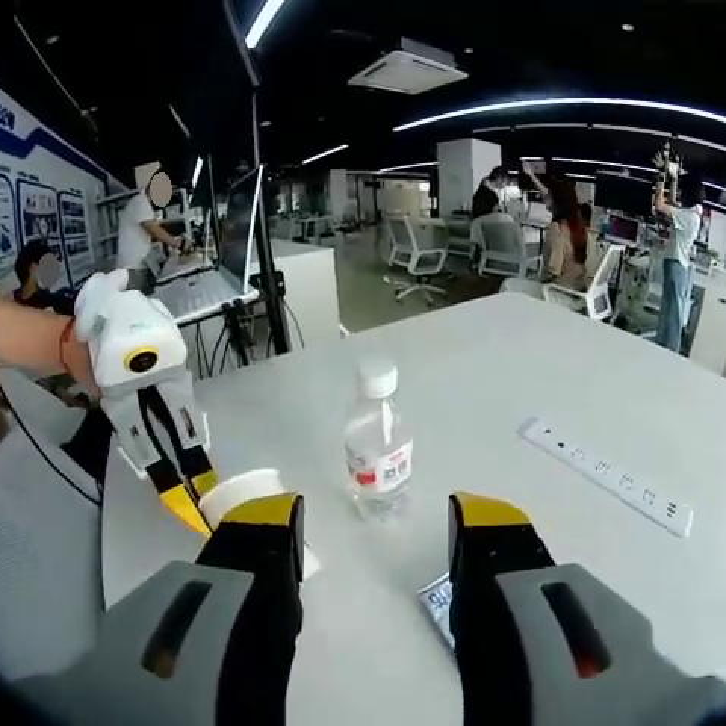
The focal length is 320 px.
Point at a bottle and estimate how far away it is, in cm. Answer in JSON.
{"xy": [377, 437], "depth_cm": 24.9}
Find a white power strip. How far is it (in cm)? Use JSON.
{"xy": [610, 477], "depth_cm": 30.4}
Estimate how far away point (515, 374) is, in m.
0.55
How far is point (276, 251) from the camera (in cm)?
219.5
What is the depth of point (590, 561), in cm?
21.3
